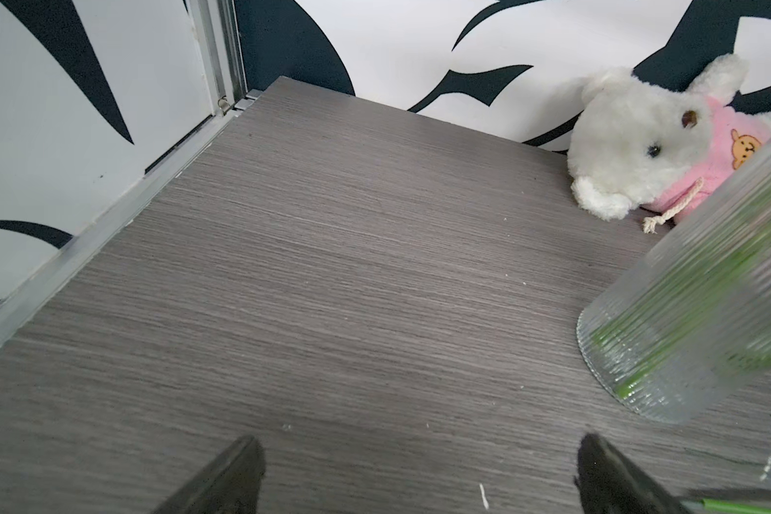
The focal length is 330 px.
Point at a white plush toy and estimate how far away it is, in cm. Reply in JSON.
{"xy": [661, 143], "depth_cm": 30.4}
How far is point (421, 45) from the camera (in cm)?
37.5
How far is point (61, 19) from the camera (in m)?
0.227
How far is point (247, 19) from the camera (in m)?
0.372
